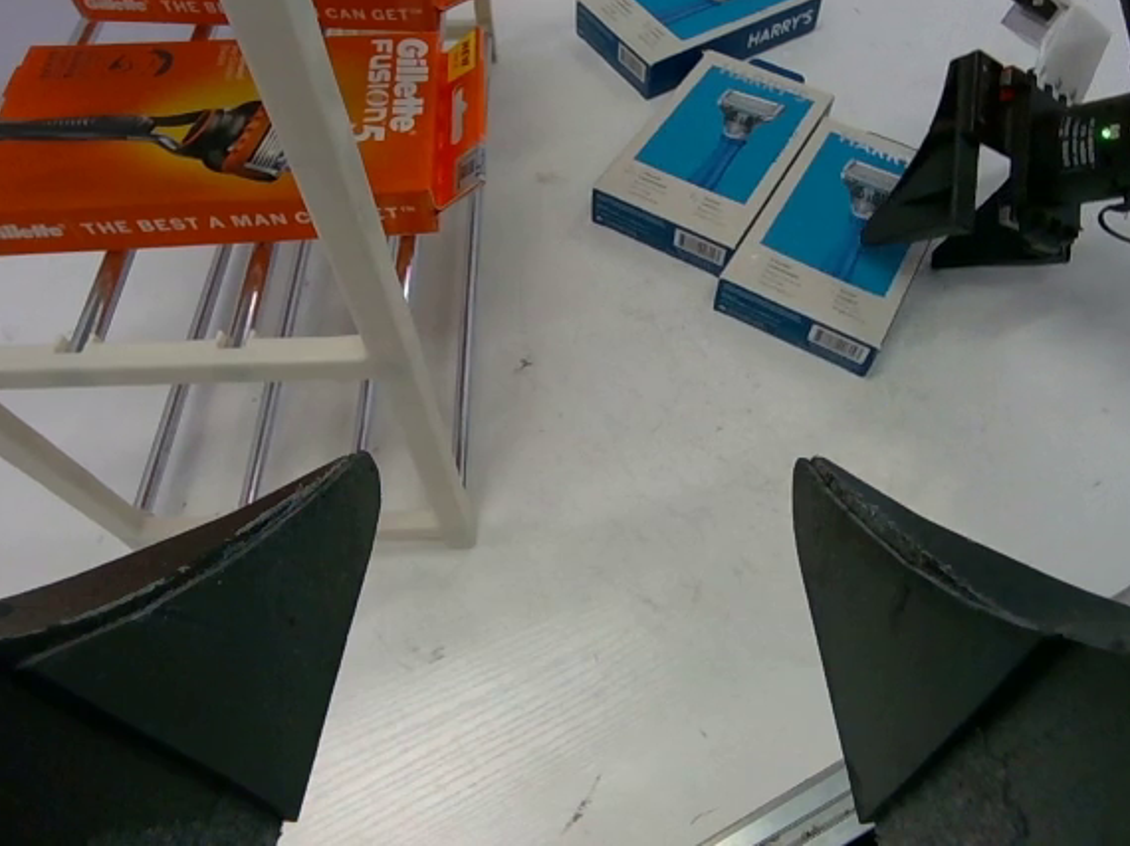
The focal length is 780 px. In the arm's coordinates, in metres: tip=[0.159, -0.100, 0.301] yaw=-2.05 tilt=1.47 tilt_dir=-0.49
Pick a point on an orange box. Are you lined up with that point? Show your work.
Orange box: pixel (123, 143)
Spot straight below the gripper: (586, 730)
Offset right in the picture ≈ -0.190 m
Offset up in the picture ≈ 0.177 m
Picture right, in the arm's axes = (cos(yaw), sin(yaw)) = (cos(-2.05), sin(-2.05)) = (-0.461, -0.887)
Picture up, in the arm's axes = (-sin(yaw), cos(yaw)) = (0.887, -0.461)
Move = offset right * picture right + offset up * picture up = -0.190 * (-0.461, -0.887) + 0.177 * (0.887, -0.461) = (0.245, 0.087) m
Target = tip + move = (0.159, -0.100) + (0.245, 0.087) = (0.404, -0.013) m
Length of the move = sqrt(0.245^2 + 0.087^2) = 0.260 m
Lined up (within 0.02 m)? 0.260 >= 0.02, so no
